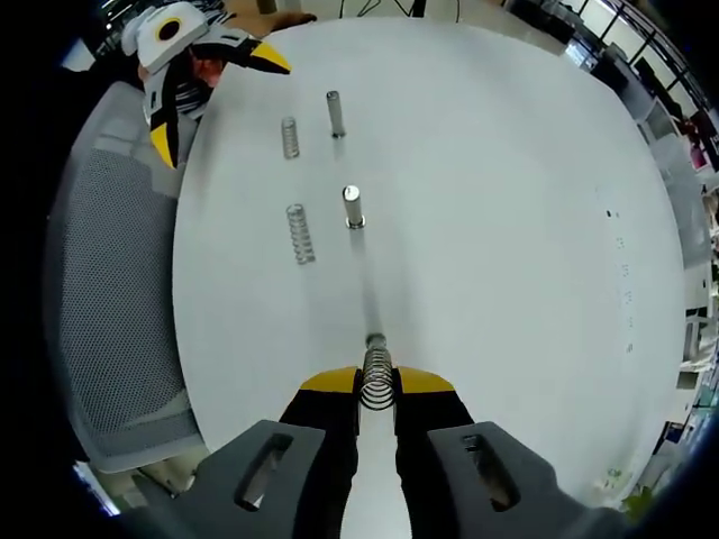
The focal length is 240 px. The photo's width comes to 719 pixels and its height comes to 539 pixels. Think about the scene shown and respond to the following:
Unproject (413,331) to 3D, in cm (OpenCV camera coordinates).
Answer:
(3.7, 5.4, 18.6)

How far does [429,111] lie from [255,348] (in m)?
0.306

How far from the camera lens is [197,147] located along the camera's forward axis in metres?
0.227

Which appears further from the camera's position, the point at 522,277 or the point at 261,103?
the point at 261,103

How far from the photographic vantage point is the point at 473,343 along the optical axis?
0.184 metres

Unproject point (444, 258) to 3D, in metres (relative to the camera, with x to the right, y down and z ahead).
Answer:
(0.065, -0.006, 0.197)

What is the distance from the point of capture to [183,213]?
0.210m

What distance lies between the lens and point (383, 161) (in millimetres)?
214

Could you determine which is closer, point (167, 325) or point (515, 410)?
point (515, 410)

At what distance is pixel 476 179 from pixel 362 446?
27.7 centimetres

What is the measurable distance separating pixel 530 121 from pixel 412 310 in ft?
1.015

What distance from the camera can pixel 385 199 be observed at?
8.13 inches

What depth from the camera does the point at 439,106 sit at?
0.752 ft

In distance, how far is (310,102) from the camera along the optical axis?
231mm

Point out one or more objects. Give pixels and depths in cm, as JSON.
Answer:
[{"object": "spring", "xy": [379, 378], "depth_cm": 11.6}]

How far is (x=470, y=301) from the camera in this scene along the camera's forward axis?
0.623ft

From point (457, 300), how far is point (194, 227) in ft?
0.899
